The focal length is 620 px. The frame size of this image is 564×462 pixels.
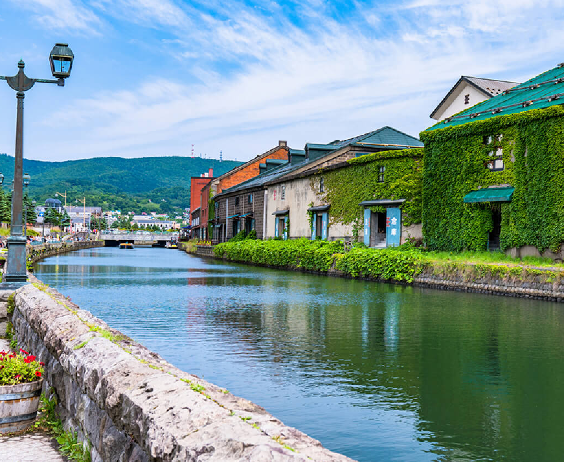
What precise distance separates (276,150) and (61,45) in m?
60.7

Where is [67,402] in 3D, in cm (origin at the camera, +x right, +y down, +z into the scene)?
(-203, 162, 600)

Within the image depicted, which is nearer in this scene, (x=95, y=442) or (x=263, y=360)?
(x=95, y=442)

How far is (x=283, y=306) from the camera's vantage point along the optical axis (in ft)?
64.7

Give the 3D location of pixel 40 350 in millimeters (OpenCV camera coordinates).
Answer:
(-2983, 1475, 7830)

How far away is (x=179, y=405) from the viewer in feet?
12.8

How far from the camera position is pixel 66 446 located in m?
5.51

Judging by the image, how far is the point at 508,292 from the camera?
22100mm

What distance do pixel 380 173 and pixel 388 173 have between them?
878mm

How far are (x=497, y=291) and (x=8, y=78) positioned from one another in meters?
17.3

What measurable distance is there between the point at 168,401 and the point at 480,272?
69.8 feet

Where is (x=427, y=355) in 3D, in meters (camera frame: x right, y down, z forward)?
(2.71, 2.32, 11.62)

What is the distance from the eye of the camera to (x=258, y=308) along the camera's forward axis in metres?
19.3

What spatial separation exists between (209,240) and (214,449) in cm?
7495

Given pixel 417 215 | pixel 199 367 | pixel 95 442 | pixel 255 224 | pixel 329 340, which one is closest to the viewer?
pixel 95 442

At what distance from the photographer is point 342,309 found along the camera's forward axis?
18.9 metres

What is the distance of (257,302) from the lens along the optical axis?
69.0 feet

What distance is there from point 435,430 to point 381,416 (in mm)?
767

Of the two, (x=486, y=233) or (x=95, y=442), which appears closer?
(x=95, y=442)

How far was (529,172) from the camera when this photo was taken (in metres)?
26.9

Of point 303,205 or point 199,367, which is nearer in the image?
point 199,367

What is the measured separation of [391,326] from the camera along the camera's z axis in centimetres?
1520

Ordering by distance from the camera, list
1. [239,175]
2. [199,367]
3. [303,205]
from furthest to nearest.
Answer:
[239,175] > [303,205] > [199,367]
